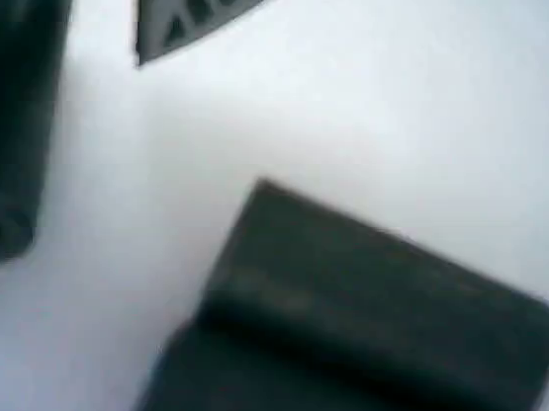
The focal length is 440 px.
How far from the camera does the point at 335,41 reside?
0.12 m

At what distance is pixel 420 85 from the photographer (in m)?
0.12

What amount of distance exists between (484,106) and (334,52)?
46 mm

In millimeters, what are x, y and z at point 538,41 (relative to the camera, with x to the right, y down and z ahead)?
(71, -44, 117)

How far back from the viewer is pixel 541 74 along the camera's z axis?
0.12 m

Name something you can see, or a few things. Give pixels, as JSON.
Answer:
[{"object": "bigger dark block", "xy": [353, 325]}]

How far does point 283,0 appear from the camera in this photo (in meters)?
0.12

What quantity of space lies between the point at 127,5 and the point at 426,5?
79 mm

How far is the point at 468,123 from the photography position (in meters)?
0.13

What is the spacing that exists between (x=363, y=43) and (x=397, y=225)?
0.06 meters

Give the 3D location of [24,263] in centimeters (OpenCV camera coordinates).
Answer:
(-8.8, 2.0, 16.1)

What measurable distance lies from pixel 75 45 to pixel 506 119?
124mm

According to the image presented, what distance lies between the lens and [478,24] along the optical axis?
0.381 ft

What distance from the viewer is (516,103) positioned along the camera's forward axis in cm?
12.5

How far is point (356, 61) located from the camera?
0.12 metres
